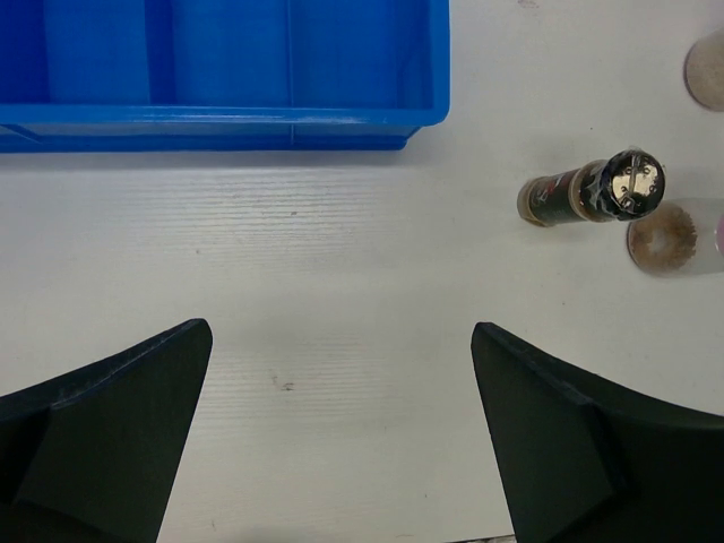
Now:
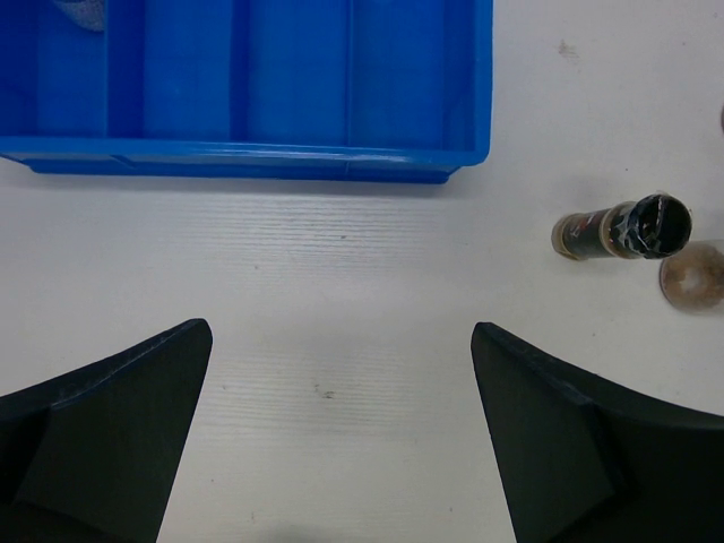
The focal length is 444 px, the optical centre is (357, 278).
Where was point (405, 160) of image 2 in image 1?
[358, 121]
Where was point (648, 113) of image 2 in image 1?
[612, 67]
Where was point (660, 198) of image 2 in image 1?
[633, 154]
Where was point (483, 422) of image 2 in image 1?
[454, 403]
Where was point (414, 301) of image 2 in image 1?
[375, 279]
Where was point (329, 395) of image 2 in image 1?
[289, 387]
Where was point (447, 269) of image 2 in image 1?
[409, 243]
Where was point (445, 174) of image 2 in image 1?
[402, 139]
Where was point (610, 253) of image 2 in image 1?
[580, 217]
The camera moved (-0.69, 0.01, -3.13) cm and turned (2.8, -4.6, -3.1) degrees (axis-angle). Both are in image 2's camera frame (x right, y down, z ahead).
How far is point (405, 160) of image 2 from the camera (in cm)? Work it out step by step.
Same point in image 1: (358, 121)
Lens distortion: small
Corrected for the turn = (358, 121) rotated by (-2.8, 4.6, 3.1) degrees = (401, 146)
Disparity in y = 146 - 160 = -14 px
Pixels from centre = 146 - 278 = -132 px
Depth = (focal length * move down - pixels from centre * move ahead) / disparity = (444 * 0.01 - (-132) * (-3.13)) / (-14) = (4.44 - 413.16) / (-14) = -408.72 / (-14) = 29.2 cm
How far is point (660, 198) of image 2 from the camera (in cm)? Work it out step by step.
Same point in image 1: (633, 154)
Lens distortion: small
Corrected for the turn = (633, 154) rotated by (-2.8, 4.6, 3.1) degrees = (688, 188)
Disparity in x = 688 - 660 = 28 px
Pixels from centre = 688 - 357 = 331 px
Depth = (focal length * move right - pixels from centre * move ahead) / disparity = (444 * (-0.69) - 331 * (-3.13)) / 28 = (-306.36 - (-1036.03)) / 28 = 729.67 / 28 = 26.1 cm
